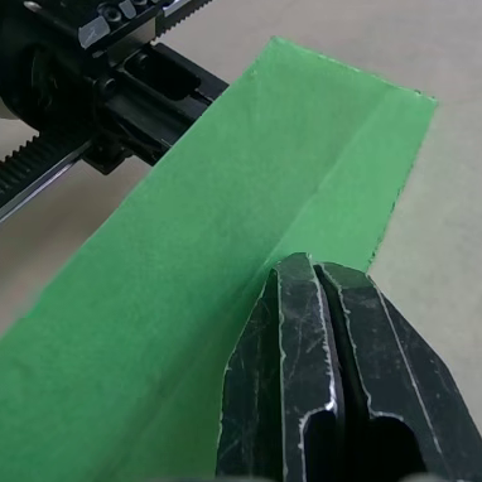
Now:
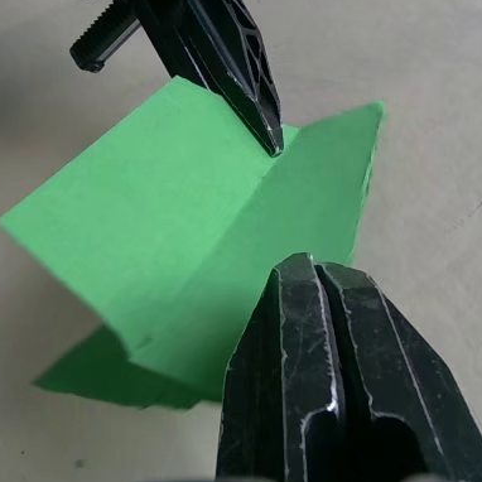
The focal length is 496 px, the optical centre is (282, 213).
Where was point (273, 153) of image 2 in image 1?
moved
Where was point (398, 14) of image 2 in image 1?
[399, 3]
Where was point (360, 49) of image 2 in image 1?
[362, 47]
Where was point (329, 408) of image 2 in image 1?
on the gripper
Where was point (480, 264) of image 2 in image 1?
out of view
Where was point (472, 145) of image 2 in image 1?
out of view
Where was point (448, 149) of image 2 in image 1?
out of view
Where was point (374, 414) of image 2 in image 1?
on the gripper
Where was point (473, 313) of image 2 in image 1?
out of view
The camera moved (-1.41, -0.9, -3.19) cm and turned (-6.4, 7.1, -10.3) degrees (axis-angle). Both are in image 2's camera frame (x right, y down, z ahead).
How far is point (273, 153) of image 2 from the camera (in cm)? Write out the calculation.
Same point in image 1: it moved, so can't triangulate
Estimated depth ~ 16.6 cm
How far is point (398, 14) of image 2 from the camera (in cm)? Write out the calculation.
Same point in image 1: (399, 3)
Lens distortion: small
Without the rotation = (399, 3) rotated by (6.4, -7.1, 10.3) degrees = (382, -39)
Parallax in y = -39 - 14 = -53 px
Pixels from centre = -39 - 213 = -252 px
Depth = (focal length * move down - pixels from centre * move ahead) / parallax = (496 * (-0.9) - (-252) * (-3.19)) / (-53) = (-446.4 - 803.88) / (-53) = -1250.28 / (-53) = 23.6 cm
